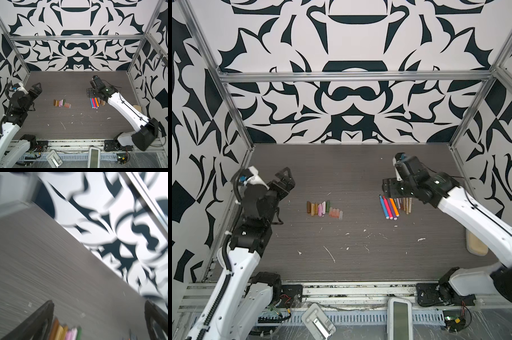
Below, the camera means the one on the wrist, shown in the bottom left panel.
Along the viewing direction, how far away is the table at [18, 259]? Its depth is about 0.351 meters.
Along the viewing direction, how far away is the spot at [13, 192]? Its depth is about 0.453 meters.
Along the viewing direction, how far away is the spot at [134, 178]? Its depth is about 0.346 meters.
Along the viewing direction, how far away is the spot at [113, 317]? Its depth is about 0.461 meters.
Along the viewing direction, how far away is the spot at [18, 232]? Its depth is about 0.398 meters.
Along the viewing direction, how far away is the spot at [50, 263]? Its depth is about 0.412 meters.
